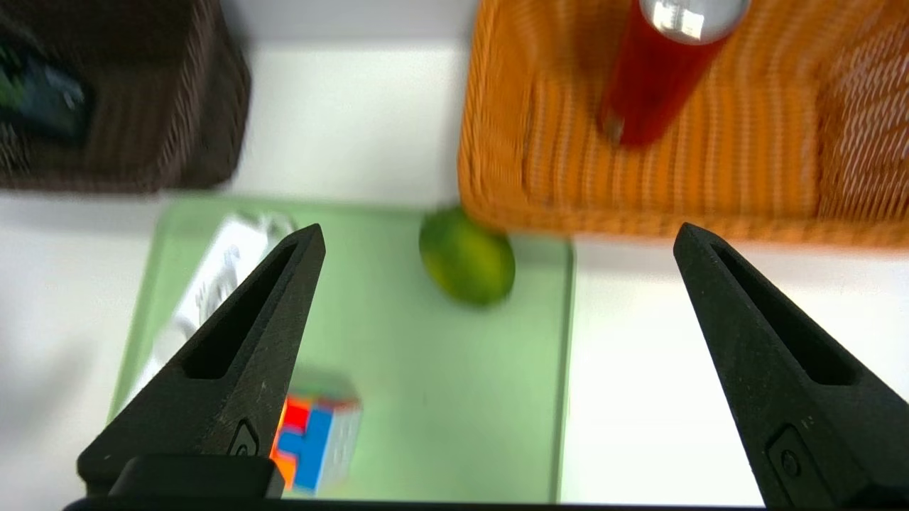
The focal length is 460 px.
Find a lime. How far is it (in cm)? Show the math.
Position in the image: (466, 255)
Edge pixels: (420, 229), (512, 288)
Size in the image = sqrt((512 - 420)^2 + (288 - 229)^2) = 109 px
Physical size ≈ 7.9 cm
Distance from the camera = focal length * physical size / size in the image = 460 * 7.9 / 109 = 33.3 cm
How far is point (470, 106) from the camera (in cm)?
31.8
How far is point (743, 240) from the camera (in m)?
0.27
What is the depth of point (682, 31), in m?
0.23
